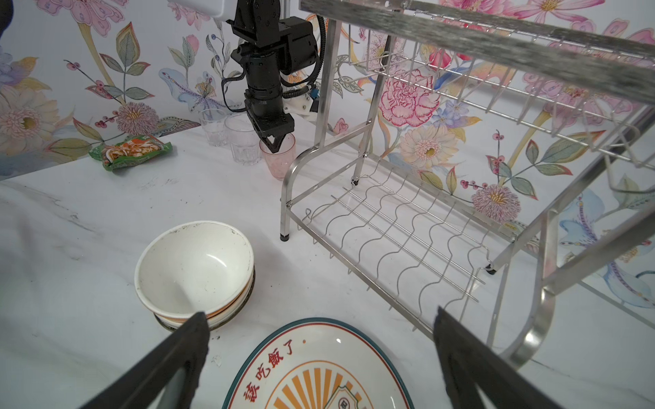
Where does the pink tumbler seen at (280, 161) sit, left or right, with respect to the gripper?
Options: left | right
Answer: left
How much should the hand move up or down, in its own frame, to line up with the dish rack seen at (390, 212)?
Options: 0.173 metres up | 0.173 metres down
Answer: 0.173 metres down
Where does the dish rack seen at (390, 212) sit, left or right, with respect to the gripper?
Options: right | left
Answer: right
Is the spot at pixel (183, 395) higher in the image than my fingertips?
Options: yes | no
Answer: no
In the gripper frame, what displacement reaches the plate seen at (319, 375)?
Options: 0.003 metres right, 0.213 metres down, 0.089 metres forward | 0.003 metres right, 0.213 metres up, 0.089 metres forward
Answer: 0.003 metres right, 0.213 metres down, 0.089 metres forward
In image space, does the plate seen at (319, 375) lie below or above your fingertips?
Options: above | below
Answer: below
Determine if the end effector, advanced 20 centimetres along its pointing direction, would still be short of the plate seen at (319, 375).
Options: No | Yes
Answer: No
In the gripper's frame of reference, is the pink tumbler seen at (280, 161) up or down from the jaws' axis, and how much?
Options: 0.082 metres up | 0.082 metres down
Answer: 0.082 metres down
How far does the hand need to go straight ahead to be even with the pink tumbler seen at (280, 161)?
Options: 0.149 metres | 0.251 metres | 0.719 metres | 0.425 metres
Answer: 0.425 metres
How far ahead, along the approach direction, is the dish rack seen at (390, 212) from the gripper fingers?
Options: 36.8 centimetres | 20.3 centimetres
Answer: 36.8 centimetres
